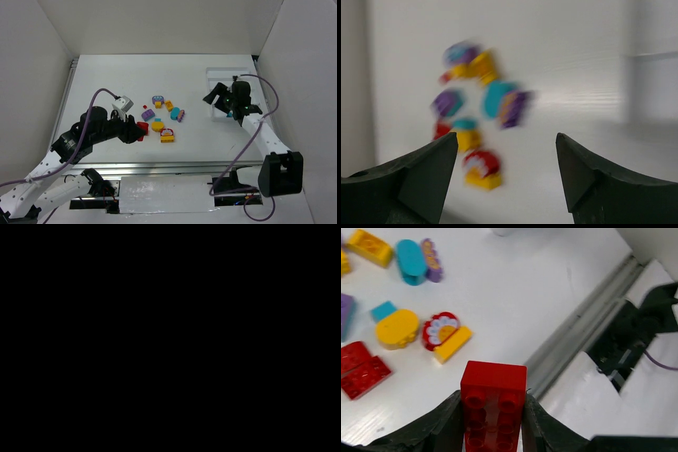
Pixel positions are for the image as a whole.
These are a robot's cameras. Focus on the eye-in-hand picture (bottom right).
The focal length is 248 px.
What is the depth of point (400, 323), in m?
0.352
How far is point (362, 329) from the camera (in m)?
0.360
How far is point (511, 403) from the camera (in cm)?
12.0
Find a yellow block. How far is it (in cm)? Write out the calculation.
Pixel: (370, 247)
Endpoints: (364, 258), (377, 237)
Span in pixels = sqrt((377 - 364)^2 + (258 - 237)^2) = 25 px
True span: about 3.8 cm
Depth = focal length * true span / span in pixels = 248 * 3.8 / 25 = 37.7 cm
